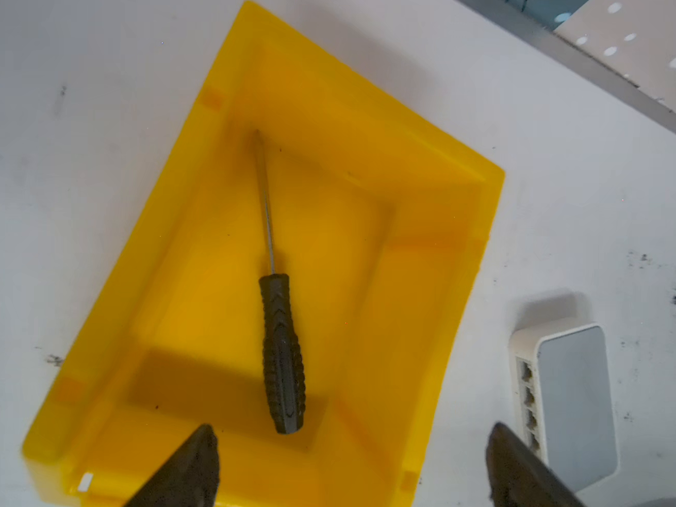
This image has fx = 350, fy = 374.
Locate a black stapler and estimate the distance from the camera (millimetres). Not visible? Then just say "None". None
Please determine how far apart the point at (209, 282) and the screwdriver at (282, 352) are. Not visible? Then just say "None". 50 millimetres
